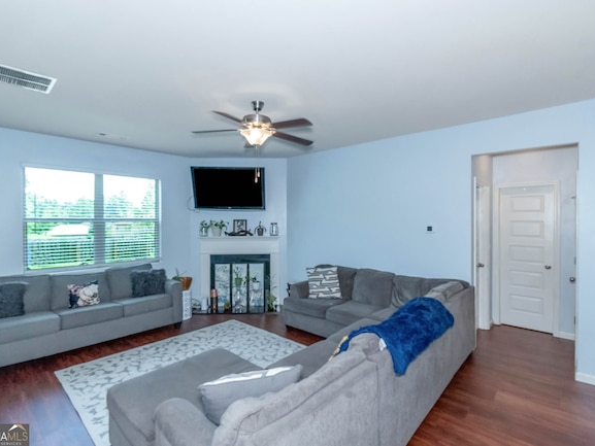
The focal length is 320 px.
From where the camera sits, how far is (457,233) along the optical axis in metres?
3.97

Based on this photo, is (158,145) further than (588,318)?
Yes

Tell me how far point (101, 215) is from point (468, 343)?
206 inches

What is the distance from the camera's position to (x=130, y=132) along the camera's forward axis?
4.14m

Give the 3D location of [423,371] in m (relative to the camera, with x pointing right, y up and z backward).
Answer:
(0.92, -1.09, -2.34)

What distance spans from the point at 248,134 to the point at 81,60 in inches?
50.4

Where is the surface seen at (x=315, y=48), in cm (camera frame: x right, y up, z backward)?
(12, 116, -212)

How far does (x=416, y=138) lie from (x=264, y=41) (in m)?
2.95

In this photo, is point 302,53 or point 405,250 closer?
point 302,53

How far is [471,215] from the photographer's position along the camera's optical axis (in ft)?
12.7

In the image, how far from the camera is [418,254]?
433cm

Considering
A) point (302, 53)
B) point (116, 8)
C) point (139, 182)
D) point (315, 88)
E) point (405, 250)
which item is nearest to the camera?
point (116, 8)

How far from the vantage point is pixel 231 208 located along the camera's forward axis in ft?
18.7

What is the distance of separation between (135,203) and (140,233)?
0.50 meters

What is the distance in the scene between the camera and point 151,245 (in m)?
5.37

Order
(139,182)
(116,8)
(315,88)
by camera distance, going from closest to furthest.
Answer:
(116,8)
(315,88)
(139,182)

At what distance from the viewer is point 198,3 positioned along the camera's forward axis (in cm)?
166

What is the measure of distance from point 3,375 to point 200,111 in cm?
341

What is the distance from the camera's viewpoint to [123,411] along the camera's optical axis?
191cm

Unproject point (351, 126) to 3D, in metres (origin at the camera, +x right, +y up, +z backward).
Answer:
(0.66, 1.20, -3.95)

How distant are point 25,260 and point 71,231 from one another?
25.1 inches

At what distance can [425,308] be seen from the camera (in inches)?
101

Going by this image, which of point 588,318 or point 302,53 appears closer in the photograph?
point 302,53
